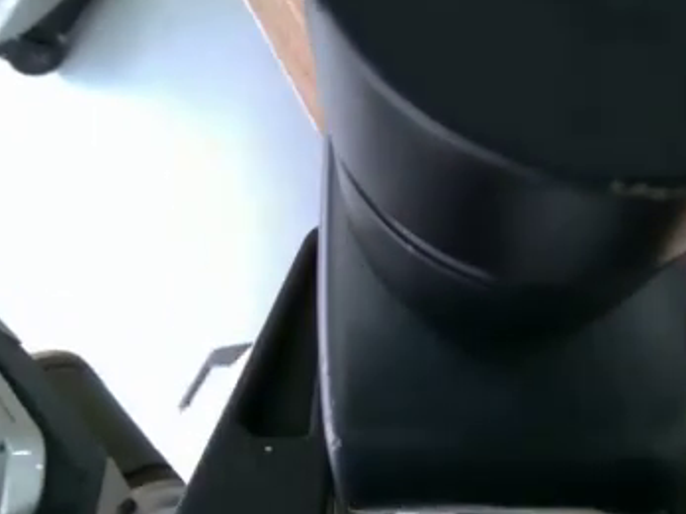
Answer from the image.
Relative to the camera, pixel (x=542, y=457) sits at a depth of 66 millimetres.
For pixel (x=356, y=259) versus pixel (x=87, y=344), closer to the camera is pixel (x=356, y=259).
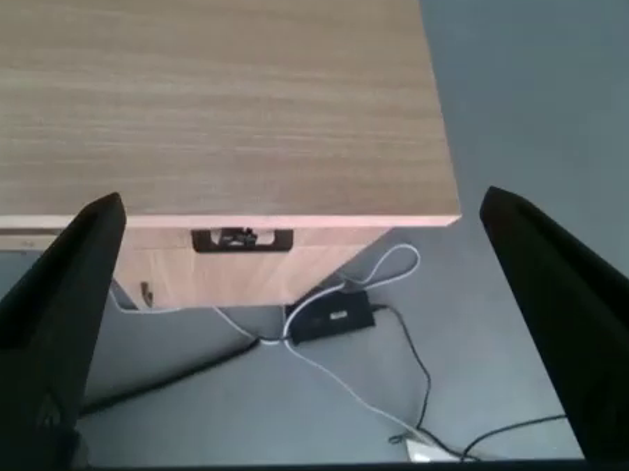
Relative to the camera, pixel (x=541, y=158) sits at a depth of 1519 millimetres.
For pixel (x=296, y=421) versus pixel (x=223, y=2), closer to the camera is pixel (x=223, y=2).
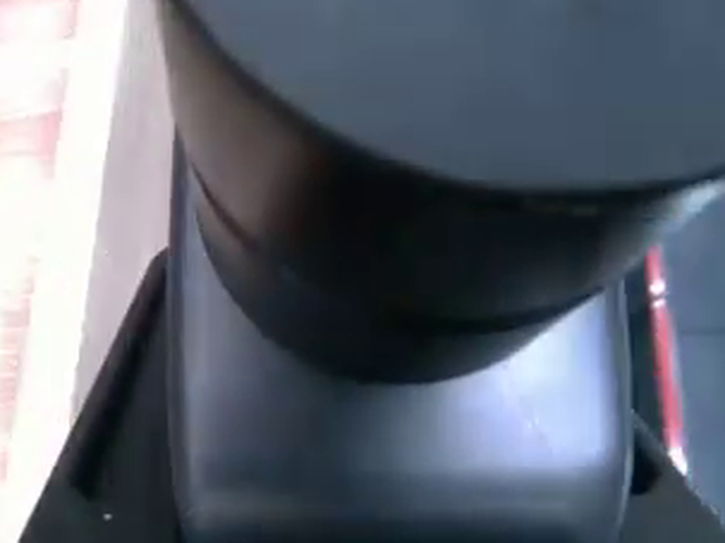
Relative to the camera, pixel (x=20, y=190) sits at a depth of 572 millimetres.
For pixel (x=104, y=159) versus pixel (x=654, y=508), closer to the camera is pixel (x=654, y=508).
